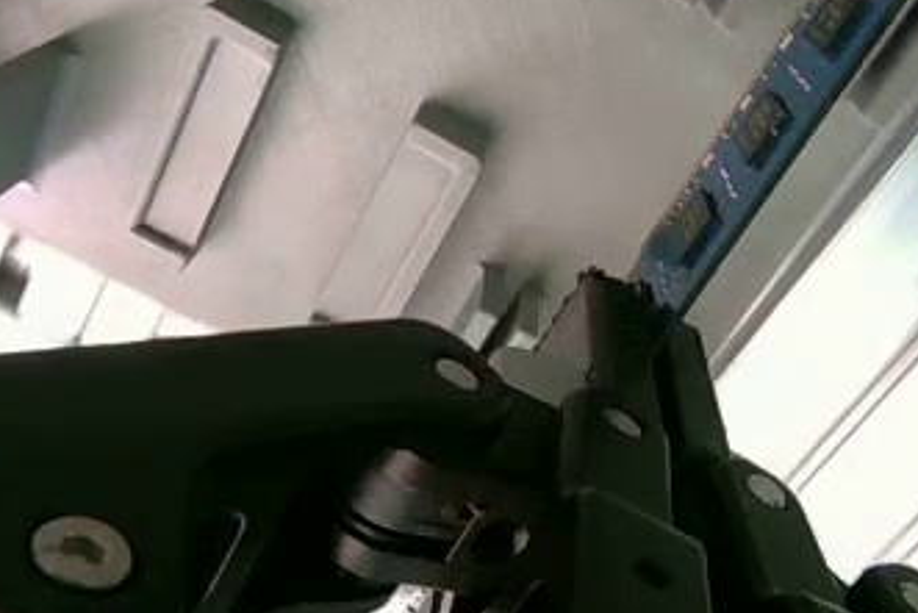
Suppose two copies of the grey fixture block at x=234, y=56 slid sideways at the same speed in opposite directions. Which way, left or right, is the one that exits the photo last going? Return JSON. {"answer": "right"}
If a grasp were aimed at the exact centre of this view, on which side of the gripper would the grey fixture block at x=234, y=56 be, right or left? Return JSON. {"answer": "left"}
